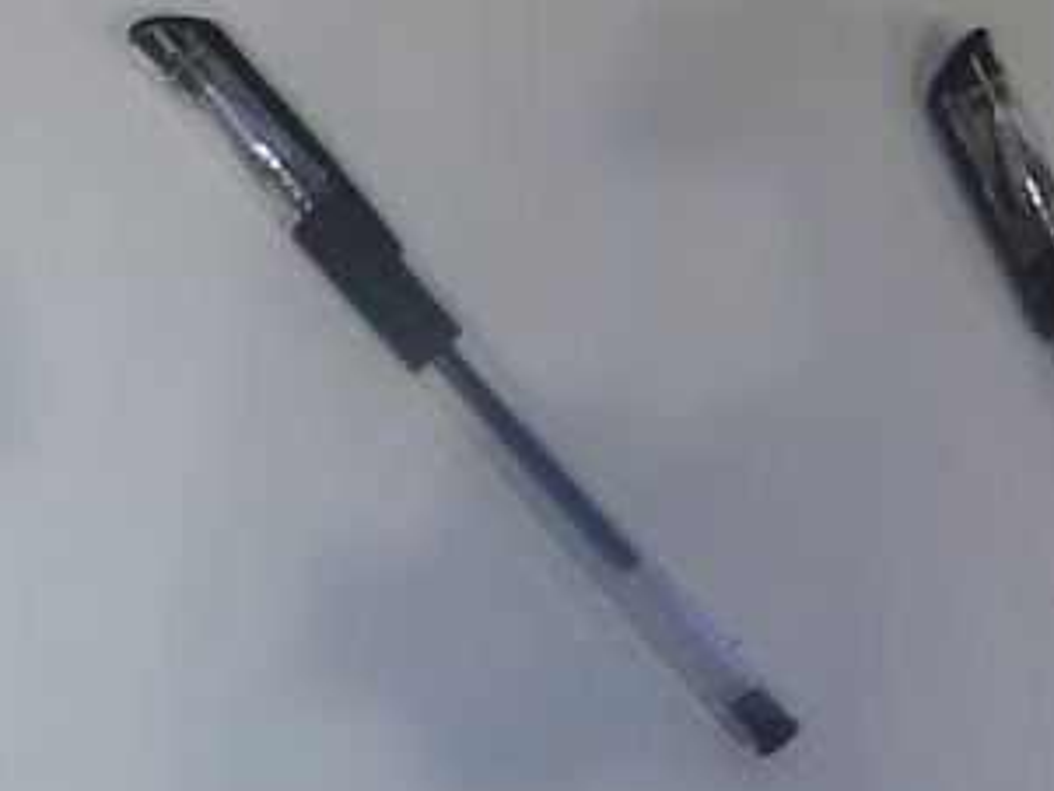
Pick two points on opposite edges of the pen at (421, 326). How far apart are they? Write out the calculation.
Physical size ≈ 15.3 cm
Edges: (158, 14), (777, 747)
Apparent size = √((777 - 158)² + (747 - 14)²) = 959 px
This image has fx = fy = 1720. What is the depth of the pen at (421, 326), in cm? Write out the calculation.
Depth = focal length · physical size / apparent size = 1720 · 15.3 / 959 = 27.4 cm
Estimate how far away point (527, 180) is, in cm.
28.2
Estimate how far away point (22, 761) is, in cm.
26.2
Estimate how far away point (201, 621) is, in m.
0.268
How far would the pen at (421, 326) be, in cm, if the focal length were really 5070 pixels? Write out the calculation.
Depth = focal length · physical size / apparent size = 5070 · 15.3 / 959 = 80.9 cm
